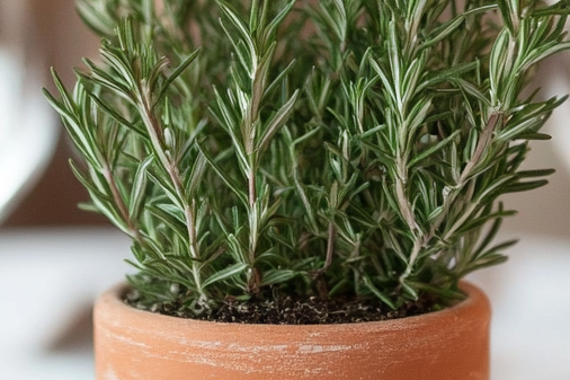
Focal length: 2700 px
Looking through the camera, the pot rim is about 66.2cm away.
